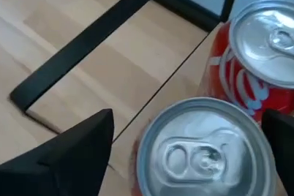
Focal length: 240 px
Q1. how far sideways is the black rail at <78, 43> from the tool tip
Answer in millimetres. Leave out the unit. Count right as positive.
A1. -50

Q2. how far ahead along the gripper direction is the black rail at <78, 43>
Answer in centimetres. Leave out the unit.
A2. 1.0

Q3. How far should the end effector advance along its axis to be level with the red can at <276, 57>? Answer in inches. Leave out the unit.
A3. 0.7

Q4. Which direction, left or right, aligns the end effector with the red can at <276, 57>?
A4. right

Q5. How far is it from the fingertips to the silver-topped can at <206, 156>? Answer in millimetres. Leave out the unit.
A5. 19

